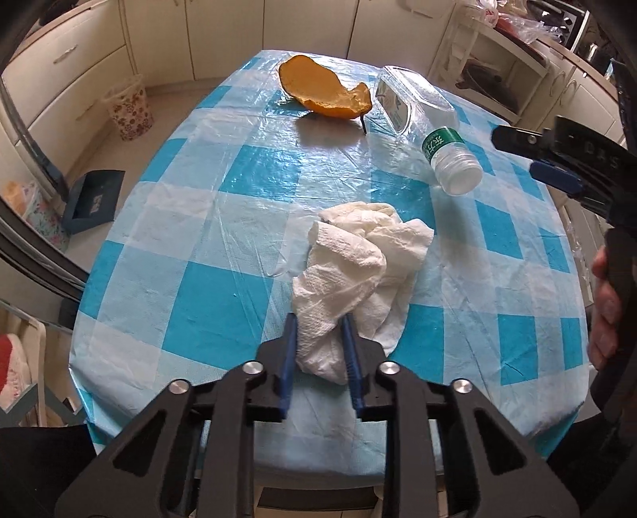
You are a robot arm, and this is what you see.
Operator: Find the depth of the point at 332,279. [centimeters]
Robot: 11.9 cm
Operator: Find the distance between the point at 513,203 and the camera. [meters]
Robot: 0.208 m
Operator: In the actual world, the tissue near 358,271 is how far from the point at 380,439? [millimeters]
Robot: 94 mm
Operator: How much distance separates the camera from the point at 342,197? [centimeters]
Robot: 17.3 cm
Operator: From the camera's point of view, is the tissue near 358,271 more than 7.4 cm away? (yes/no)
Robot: Yes
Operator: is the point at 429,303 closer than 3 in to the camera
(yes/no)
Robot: No
